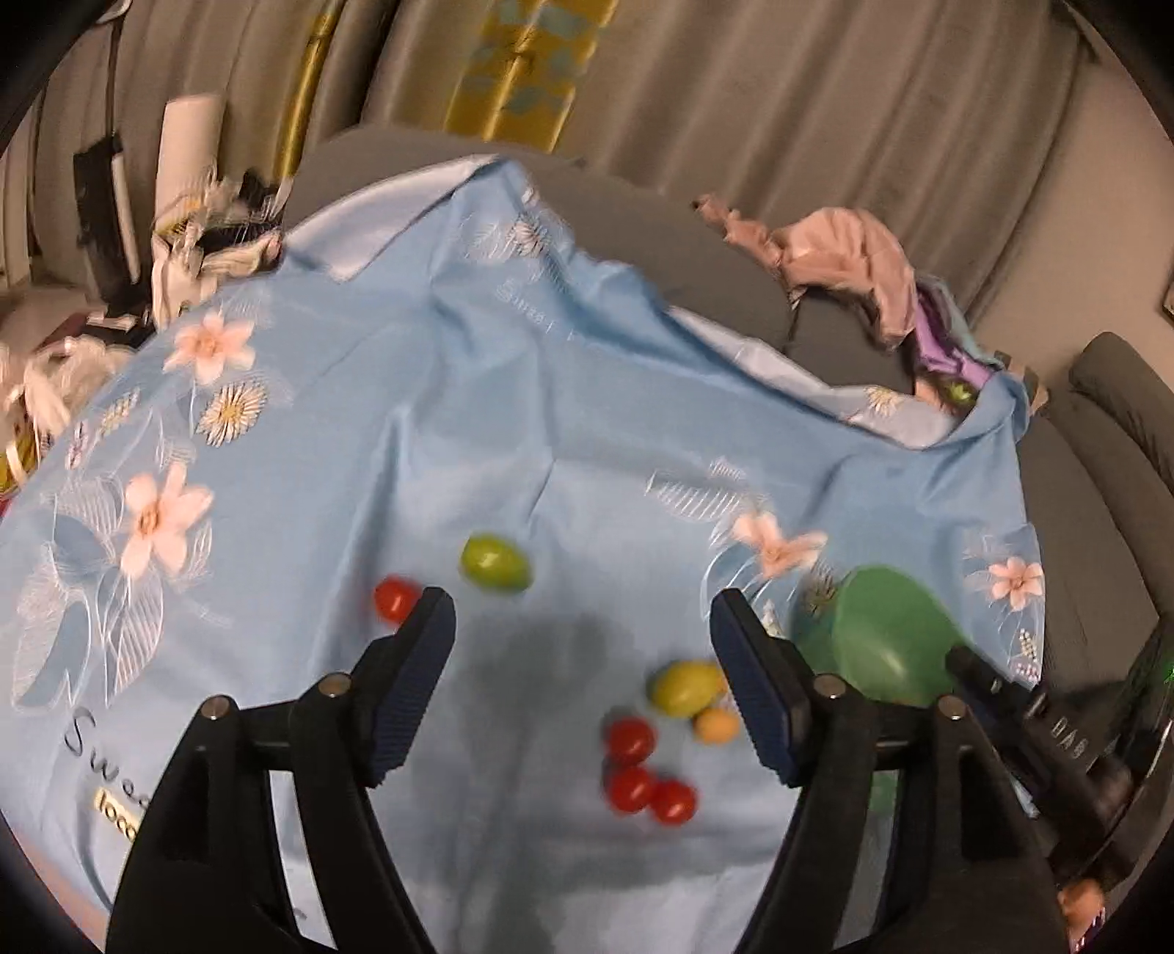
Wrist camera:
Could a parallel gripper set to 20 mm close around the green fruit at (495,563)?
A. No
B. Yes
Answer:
A.
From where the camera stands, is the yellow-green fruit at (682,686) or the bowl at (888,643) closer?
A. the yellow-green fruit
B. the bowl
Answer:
A.
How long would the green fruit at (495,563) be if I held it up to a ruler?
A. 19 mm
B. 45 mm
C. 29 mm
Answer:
B.
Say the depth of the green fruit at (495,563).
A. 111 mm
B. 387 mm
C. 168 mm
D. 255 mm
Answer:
D.
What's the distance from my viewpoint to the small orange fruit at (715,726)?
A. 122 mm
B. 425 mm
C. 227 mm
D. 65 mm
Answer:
C.
